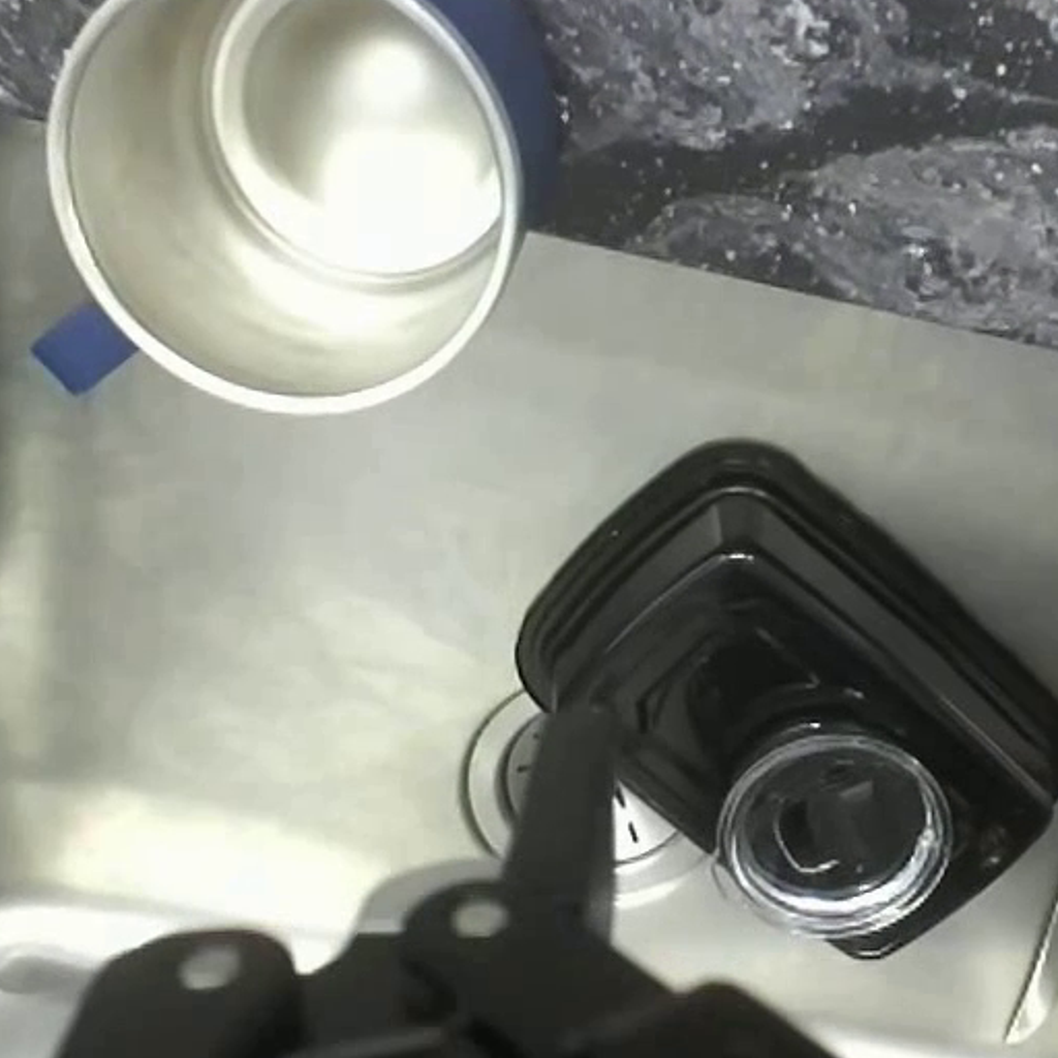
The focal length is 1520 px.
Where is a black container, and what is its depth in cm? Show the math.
Location: (740, 618)
Opposite edges: (679, 829), (921, 569)
Size in pixels = √((921 − 679)² + (829 − 569)²) = 355 px
Real size ≈ 13.6 cm
Depth = focal length × real size ÷ size in pixels = 1520 × 13.6 ÷ 355 = 58.2 cm
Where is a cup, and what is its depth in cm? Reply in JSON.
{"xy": [300, 112], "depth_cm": 36.7}
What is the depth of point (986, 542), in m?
0.58
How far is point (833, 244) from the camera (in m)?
0.39
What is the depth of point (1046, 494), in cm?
57.6
